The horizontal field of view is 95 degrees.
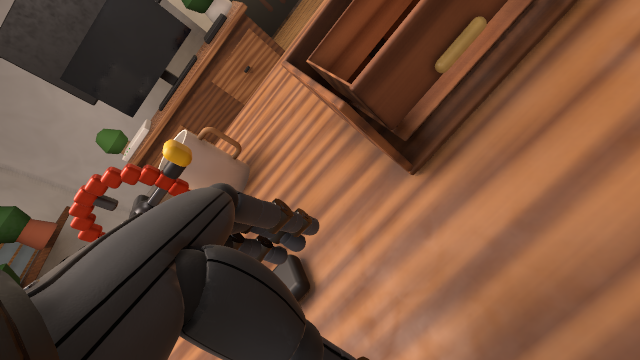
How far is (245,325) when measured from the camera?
74mm

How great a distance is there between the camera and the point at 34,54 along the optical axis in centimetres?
202.2

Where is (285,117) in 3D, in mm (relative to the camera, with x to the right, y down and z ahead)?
(-66, -120, 569)

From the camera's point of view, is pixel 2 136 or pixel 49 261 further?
pixel 2 136

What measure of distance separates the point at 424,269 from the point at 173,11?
4.187 m

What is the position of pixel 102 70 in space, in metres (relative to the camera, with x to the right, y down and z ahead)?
(-1.611, -0.811, 2.199)

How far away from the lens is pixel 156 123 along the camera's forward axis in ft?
7.921

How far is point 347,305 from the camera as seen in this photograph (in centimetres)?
28.4

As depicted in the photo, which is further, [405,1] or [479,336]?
[405,1]

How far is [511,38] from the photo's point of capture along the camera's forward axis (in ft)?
0.922

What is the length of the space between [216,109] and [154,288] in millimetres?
2622

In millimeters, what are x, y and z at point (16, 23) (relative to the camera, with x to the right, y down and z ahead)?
(-1959, -1010, 1916)

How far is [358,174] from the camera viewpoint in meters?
0.356

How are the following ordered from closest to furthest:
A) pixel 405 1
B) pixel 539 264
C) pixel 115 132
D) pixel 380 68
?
pixel 539 264
pixel 380 68
pixel 405 1
pixel 115 132

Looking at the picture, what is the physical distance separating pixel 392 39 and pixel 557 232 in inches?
7.22

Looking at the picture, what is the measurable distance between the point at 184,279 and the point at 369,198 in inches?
10.61

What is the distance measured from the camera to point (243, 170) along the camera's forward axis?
0.560 metres

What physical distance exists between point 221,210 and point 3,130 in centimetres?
496.3

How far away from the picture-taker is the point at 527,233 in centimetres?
20.8

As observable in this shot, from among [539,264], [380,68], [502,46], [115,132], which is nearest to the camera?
[539,264]

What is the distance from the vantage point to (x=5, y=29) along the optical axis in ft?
6.274

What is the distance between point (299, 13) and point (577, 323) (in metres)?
3.932

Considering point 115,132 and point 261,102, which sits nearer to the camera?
point 261,102
